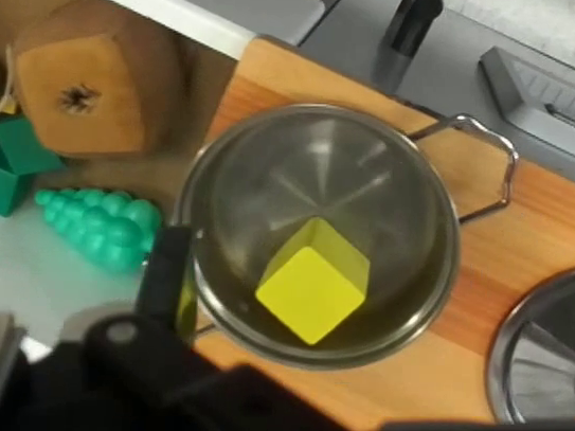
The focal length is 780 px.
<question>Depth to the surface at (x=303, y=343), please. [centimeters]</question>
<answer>approx. 29.8 cm</answer>
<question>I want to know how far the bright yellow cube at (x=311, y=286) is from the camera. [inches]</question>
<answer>approx. 11.0 in</answer>
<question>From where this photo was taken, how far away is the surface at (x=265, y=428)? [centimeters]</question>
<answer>approx. 8.6 cm</answer>
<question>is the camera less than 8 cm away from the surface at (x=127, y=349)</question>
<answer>no</answer>
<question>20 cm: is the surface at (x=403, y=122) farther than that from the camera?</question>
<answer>yes</answer>
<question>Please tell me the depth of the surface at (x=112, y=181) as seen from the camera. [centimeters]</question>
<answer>approx. 41.4 cm</answer>
